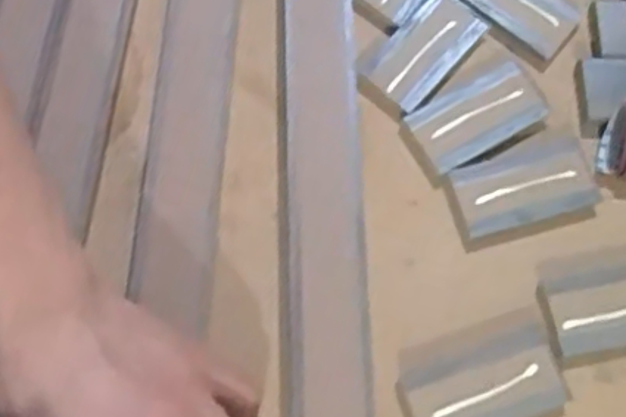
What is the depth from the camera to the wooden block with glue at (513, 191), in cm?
46.2
